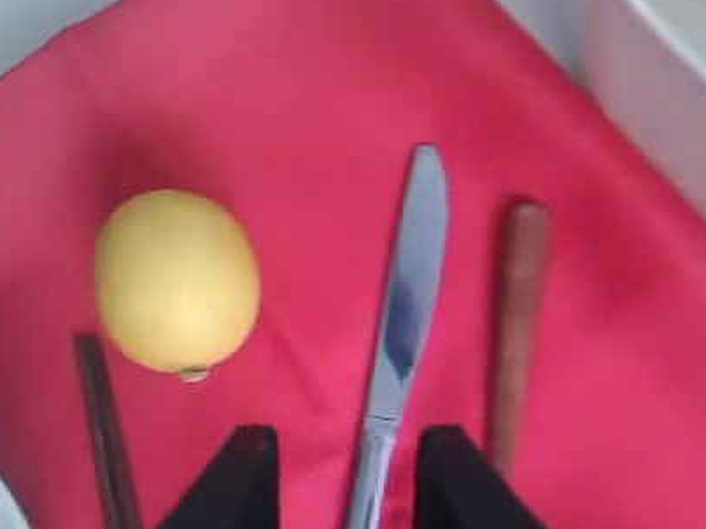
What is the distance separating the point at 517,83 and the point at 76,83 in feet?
0.560

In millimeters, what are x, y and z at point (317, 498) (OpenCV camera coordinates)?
(-11, 76, 282)

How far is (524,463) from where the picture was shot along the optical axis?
10.74 inches

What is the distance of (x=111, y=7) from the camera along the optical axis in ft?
1.112

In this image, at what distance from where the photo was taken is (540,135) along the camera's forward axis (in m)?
0.301

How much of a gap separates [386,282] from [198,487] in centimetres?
20.6

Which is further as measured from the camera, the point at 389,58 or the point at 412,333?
the point at 389,58

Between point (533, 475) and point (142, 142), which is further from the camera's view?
point (142, 142)

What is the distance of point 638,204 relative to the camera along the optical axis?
28.3 centimetres

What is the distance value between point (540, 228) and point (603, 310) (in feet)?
0.110

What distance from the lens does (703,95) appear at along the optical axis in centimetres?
22.0

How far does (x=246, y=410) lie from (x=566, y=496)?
10.7 centimetres

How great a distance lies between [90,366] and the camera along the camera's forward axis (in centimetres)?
30.8

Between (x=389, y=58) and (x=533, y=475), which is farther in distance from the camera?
(x=389, y=58)

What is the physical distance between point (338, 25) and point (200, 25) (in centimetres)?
5.5

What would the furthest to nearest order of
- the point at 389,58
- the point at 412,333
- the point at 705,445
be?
the point at 389,58, the point at 412,333, the point at 705,445

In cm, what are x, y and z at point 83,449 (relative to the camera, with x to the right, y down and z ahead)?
(-9.3, 6.4, 30.0)

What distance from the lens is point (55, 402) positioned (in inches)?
12.09

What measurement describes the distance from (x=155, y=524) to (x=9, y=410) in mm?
69

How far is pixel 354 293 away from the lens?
30.1 centimetres

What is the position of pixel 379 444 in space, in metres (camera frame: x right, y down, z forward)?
(0.009, 0.058, 0.282)

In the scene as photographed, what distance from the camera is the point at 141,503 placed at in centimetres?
29.1

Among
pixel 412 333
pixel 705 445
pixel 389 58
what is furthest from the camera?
pixel 389 58
